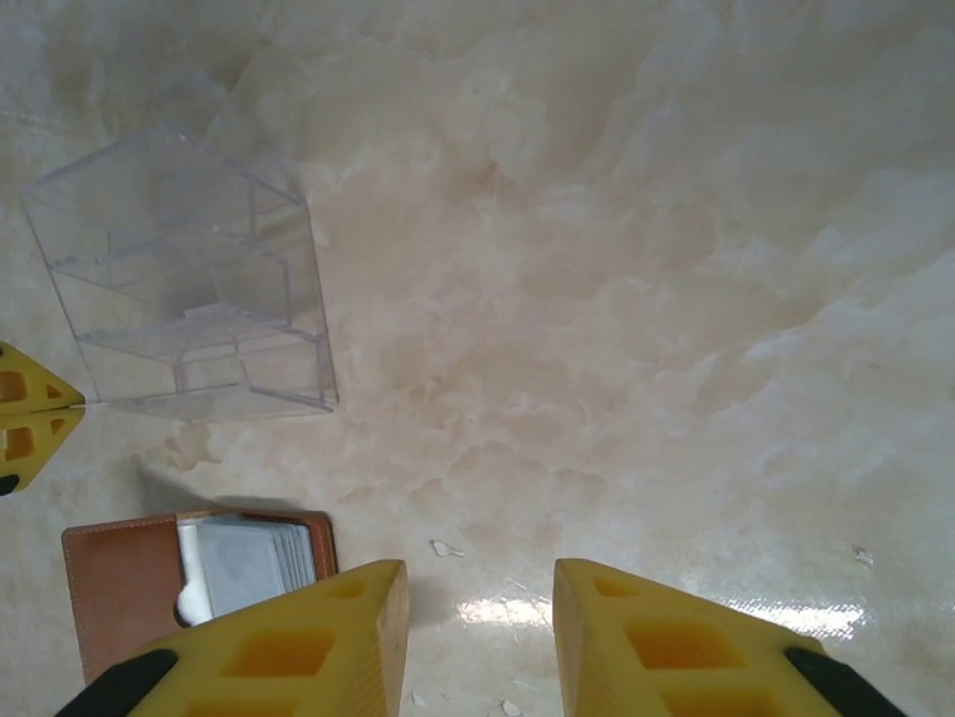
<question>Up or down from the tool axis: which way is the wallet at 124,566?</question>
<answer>It's down in the gripper's frame.</answer>
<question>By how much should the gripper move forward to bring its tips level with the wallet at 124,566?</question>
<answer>That'd be 16.4 cm.</answer>
